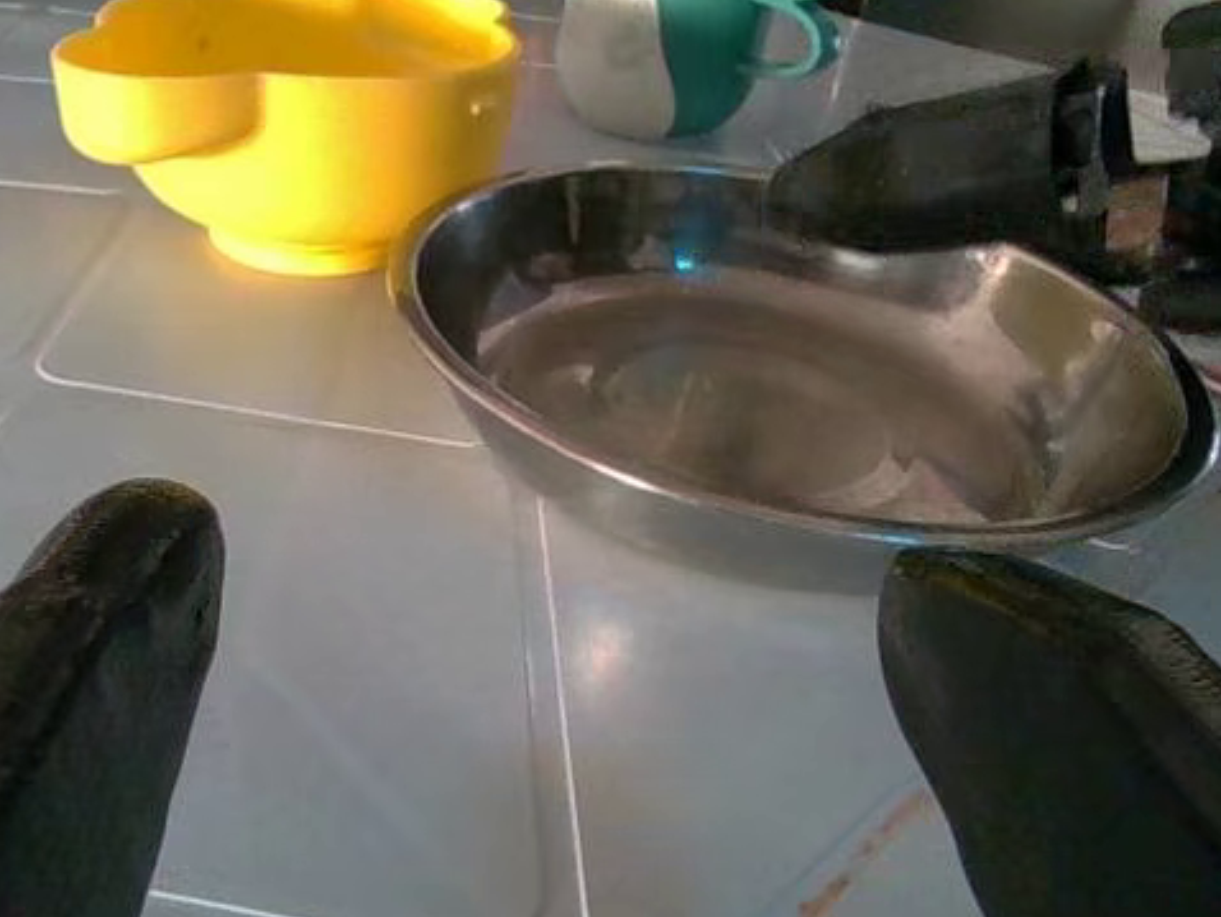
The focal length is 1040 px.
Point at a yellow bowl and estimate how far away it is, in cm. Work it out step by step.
Position in the image: (297, 116)
Endpoints: (65, 128), (507, 128)
Apparent size = 507 − 65 = 442 px
Physical size ≈ 10.3 cm
Distance = focal length × physical size ÷ apparent size = 1040 × 10.3 ÷ 442 = 24.2 cm
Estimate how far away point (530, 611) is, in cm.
17.3
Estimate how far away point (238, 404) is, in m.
0.219
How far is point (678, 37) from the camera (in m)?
0.359
